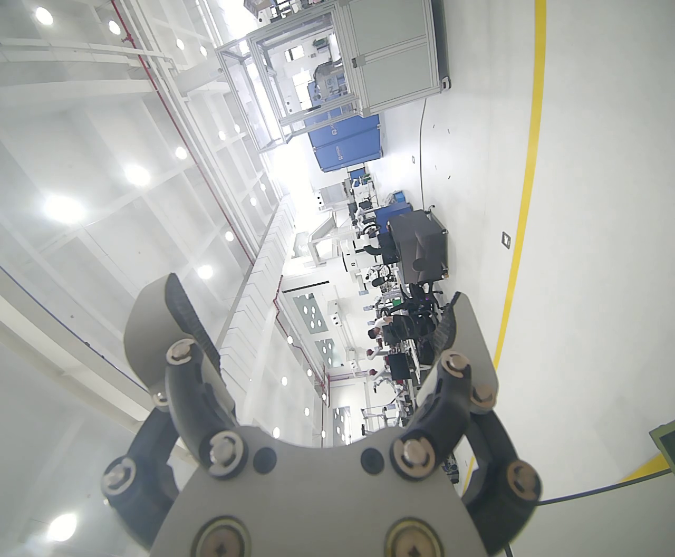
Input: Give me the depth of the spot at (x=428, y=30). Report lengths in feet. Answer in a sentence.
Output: It's 5.6 feet away.
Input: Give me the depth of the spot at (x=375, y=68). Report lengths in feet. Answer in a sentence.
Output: It's 6.1 feet away.
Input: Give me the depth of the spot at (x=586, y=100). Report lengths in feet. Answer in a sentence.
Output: It's 2.8 feet away.
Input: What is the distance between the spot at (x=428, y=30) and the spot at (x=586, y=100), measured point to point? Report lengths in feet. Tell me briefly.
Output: Around 4.7 feet.
